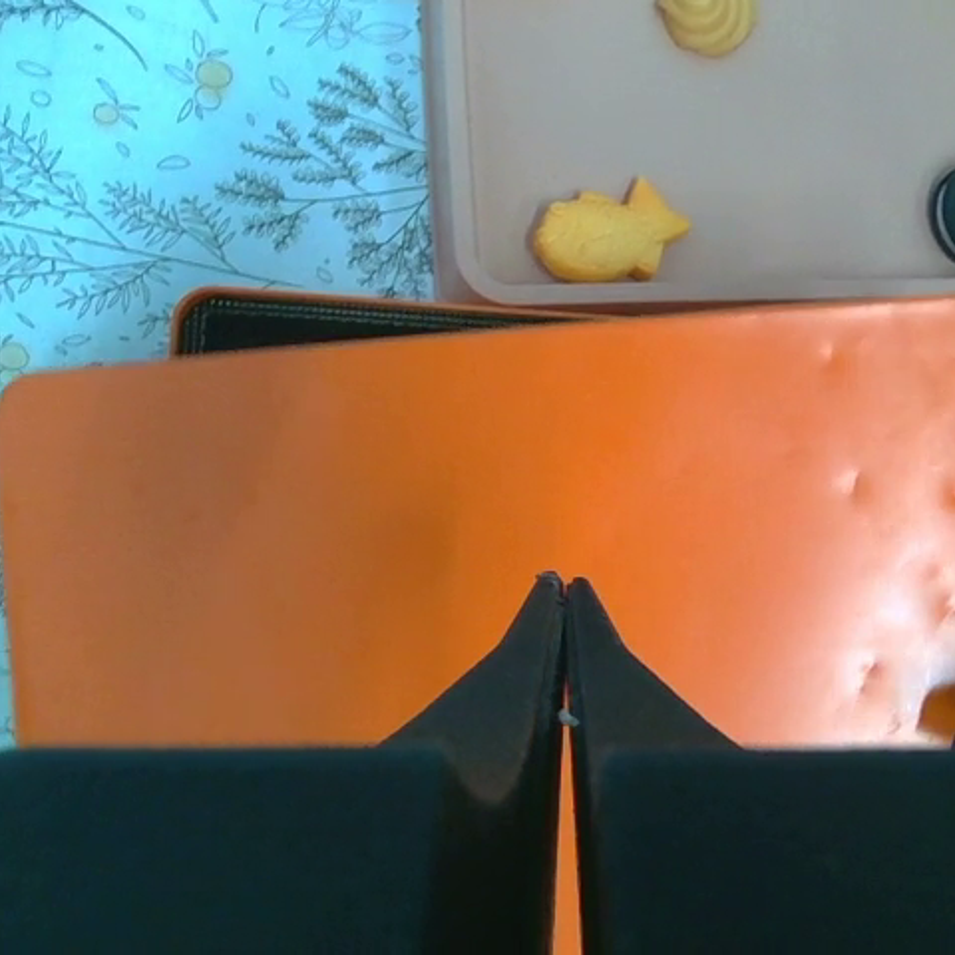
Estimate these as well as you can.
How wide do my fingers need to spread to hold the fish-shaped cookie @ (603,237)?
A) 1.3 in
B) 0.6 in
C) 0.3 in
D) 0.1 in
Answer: A
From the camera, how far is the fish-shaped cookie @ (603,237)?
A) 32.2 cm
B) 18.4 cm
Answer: A
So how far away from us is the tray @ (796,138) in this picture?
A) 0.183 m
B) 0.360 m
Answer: B
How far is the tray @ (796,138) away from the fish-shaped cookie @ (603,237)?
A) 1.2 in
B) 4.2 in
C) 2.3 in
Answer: B
